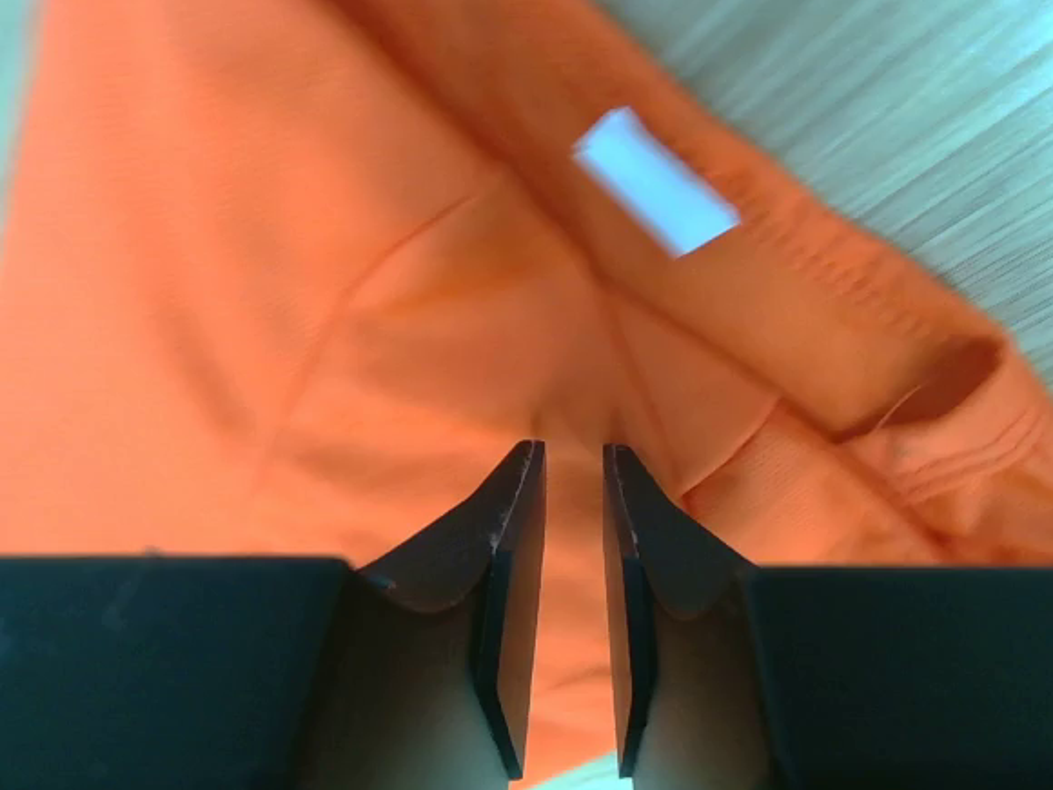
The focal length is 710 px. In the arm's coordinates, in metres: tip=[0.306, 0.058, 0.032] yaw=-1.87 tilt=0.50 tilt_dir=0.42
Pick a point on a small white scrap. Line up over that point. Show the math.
Small white scrap: pixel (627, 160)
Where the gripper would land: (582, 443)
Gap right in the image ≈ 0.008 m
Gap up in the image ≈ 0.062 m
Image right, in the arm's axes = (cos(yaw), sin(yaw)) = (cos(-1.87), sin(-1.87)) = (-0.295, -0.956)
Image up, in the arm's axes = (-sin(yaw), cos(yaw)) = (0.956, -0.295)
Move = gap right × image right + gap up × image up = 0.008 × (-0.295, -0.956) + 0.062 × (0.956, -0.295) = (0.057, -0.026) m
Target = tip + move = (0.306, 0.058) + (0.057, -0.026) = (0.363, 0.032) m
Length of the move = √(0.057² + (-0.026)²) = 0.063 m
Already lined up (within 0.02 m)? 0.063 ≥ 0.02, so no
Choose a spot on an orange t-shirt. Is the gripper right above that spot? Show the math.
Orange t-shirt: pixel (316, 267)
Where the gripper would land: (582, 443)
Gap right in the image ≈ -0.063 m
Gap up in the image ≈ 0.033 m
Image right, in the arm's axes = (cos(yaw), sin(yaw)) = (cos(-1.87), sin(-1.87)) = (-0.295, -0.956)
Image up, in the arm's axes = (-sin(yaw), cos(yaw)) = (0.956, -0.295)
Move = gap right × image right + gap up × image up = -0.063 × (-0.295, -0.956) + 0.033 × (0.956, -0.295) = (0.050, 0.050) m
Target = tip + move = (0.306, 0.058) + (0.050, 0.050) = (0.356, 0.108) m
Length of the move = √(0.050² + 0.050²) = 0.071 m
Lined up (within 0.02 m)? 0.071 ≥ 0.02, so no
